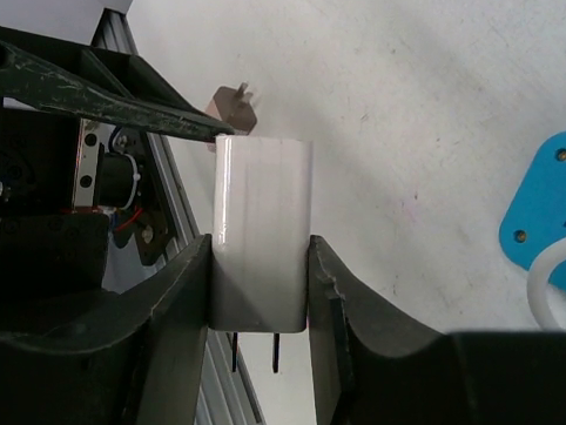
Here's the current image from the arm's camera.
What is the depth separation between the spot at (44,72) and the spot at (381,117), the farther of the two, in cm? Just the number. 14.2
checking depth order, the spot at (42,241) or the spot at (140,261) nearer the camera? spot at (42,241)
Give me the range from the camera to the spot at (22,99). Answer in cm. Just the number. 15.1
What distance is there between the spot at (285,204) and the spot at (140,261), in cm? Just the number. 42.9
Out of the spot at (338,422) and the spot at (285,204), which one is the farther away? spot at (285,204)
